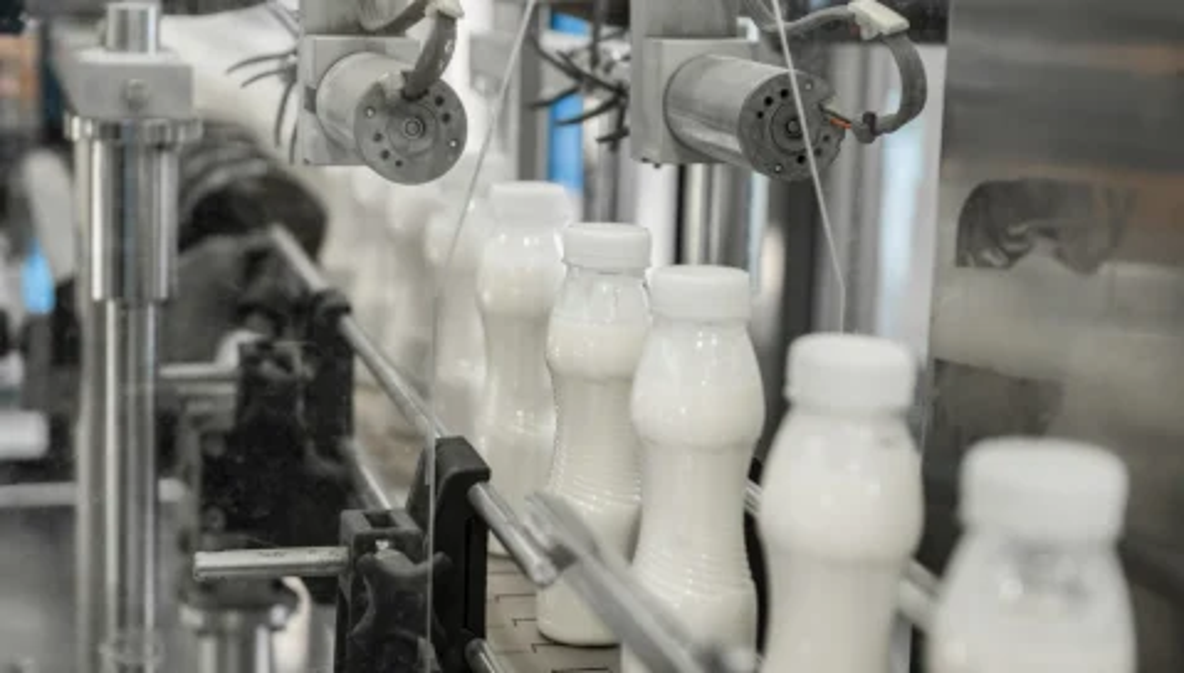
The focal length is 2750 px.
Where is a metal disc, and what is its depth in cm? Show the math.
Location: (411, 134)
Edges: (357, 137), (468, 129)
Size in the image = √((468 - 357)² + (137 - 129)²) = 111 px
Actual size ≈ 4.1 cm
Depth = focal length × actual size / size in the image = 2750 × 4.1 / 111 = 101.6 cm
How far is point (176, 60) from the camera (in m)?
1.289
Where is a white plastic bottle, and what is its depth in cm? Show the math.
Location: (599, 404)
Edges: (584, 642), (609, 226)
Size in the image = √((609 - 584)² + (642 - 226)²) = 417 px
Actual size ≈ 15.8 cm
Depth = focal length × actual size / size in the image = 2750 × 15.8 / 417 = 104.2 cm
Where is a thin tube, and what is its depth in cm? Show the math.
Location: (129, 466)
Edges: (127, 305), (129, 632)
Size in the image = √((129 - 127)² + (632 - 305)²) = 327 px
Actual size ≈ 15.9 cm
Depth = focal length × actual size / size in the image = 2750 × 15.9 / 327 = 133.7 cm
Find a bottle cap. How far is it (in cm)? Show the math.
Location: (1044, 491)
Edges: (962, 481), (1125, 498)
Size in the image = √((1125 - 962)² + (498 - 481)²) = 164 px
Actual size ≈ 4.5 cm
Depth = focal length × actual size / size in the image = 2750 × 4.5 / 164 = 75.5 cm
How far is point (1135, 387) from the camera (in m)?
0.958
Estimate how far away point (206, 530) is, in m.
1.272
